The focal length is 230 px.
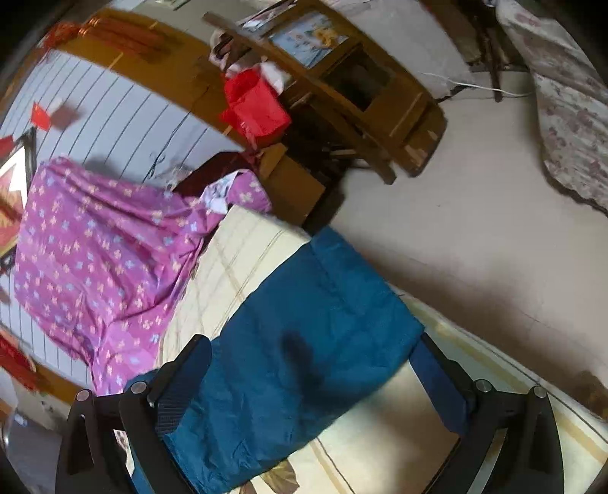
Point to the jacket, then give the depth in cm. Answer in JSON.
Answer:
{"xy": [304, 342], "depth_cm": 15.7}

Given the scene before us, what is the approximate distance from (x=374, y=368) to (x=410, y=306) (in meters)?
0.043

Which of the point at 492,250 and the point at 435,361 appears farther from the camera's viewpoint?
the point at 492,250

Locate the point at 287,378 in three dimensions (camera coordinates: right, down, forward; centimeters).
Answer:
(-1.3, 7.4, 14.7)

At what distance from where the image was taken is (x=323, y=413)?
127 millimetres

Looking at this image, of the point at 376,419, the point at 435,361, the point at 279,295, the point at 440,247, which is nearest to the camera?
the point at 435,361

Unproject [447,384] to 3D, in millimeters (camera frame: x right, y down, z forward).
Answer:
(52, 42, 68)

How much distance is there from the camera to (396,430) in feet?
0.335

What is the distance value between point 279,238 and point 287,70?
2.002ft

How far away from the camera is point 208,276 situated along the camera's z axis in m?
0.488

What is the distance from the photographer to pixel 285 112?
0.646m

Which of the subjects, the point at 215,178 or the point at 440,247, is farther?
the point at 215,178

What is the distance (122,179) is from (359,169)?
1.104 m

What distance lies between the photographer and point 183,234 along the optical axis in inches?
30.25

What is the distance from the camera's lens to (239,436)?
153 mm

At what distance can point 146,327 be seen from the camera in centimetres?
80.6

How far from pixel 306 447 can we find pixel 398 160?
82.9 centimetres

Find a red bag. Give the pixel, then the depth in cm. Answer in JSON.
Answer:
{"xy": [254, 106], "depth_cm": 64.1}

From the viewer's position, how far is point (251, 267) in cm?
33.1
